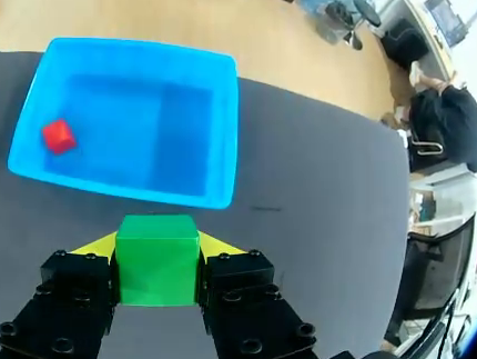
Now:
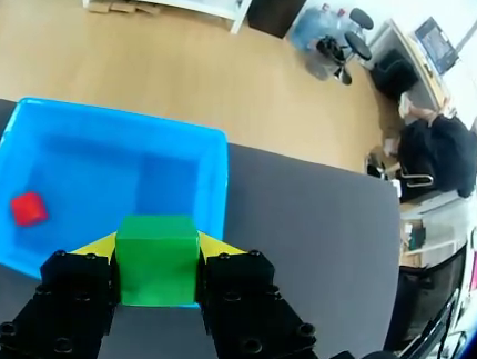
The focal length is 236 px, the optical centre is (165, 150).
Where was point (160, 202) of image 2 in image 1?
[179, 127]
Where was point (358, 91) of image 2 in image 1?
[369, 57]
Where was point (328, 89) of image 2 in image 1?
[339, 53]
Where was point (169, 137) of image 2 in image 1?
[185, 65]
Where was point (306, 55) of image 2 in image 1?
[316, 19]
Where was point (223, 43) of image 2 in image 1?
[233, 7]
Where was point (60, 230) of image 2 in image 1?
[87, 157]
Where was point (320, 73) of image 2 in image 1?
[330, 38]
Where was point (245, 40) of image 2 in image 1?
[254, 4]
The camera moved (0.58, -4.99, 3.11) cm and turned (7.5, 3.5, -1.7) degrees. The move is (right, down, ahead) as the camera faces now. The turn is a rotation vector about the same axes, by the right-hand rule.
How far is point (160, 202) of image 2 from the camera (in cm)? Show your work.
Match in image 1: (179, 127)
Lens distortion: small
With the camera's turn undone = (179, 127) rotated by (-7.5, -3.5, 1.7) degrees = (165, 158)
Parallax in y = 158 - 202 = -44 px
Pixels from centre = 158 - 150 = 8 px
Depth = (focal length * move down - pixels from centre * move ahead) / parallax = (236 * (-4.99) - 8 * 3.11) / (-44) = (-1177.64 - 24.88) / (-44) = -1202.52 / (-44) = 27.3 cm
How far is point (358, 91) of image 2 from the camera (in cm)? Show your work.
Match in image 1: (369, 57)
Lens distortion: too large to triangulate
Depth: about 151.8 cm
